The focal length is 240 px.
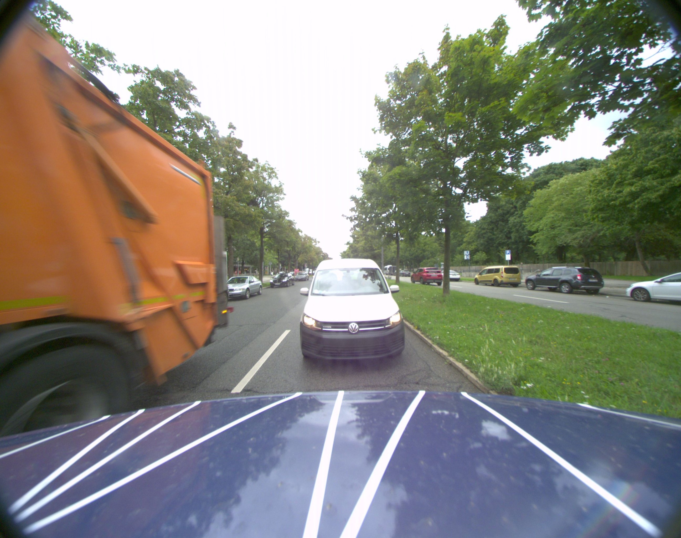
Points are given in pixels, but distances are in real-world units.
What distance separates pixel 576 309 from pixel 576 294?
8.28 metres

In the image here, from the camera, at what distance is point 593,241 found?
29.5 m

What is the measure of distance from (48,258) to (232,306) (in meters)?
10.9

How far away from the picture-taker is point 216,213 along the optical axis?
650 inches

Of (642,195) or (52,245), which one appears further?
(642,195)

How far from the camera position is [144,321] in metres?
2.50

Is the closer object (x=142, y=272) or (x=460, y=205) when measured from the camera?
(x=142, y=272)

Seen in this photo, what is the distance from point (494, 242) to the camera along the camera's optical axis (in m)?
54.5

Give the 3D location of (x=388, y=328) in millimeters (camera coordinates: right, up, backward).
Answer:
(712, -873, -3680)

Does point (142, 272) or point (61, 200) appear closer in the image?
point (61, 200)

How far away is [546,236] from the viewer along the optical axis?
1186 inches

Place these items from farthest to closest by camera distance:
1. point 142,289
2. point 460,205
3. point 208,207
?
point 460,205 → point 208,207 → point 142,289

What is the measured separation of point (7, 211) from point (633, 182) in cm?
2427

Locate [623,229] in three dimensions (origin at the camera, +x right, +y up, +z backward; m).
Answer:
(20.42, 3.06, -17.34)

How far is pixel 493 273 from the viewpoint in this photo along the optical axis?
21513 mm

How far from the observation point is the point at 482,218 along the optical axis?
2250 inches

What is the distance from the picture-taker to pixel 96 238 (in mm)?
1941

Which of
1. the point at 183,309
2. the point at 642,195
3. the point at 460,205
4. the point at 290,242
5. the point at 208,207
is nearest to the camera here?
the point at 183,309

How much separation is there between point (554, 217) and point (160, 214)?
38.4 meters

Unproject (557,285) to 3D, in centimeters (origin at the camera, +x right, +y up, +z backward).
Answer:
(1373, -90, -1524)

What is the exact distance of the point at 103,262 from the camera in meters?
1.95

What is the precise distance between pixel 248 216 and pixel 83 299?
1812cm

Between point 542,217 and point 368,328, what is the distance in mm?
40886
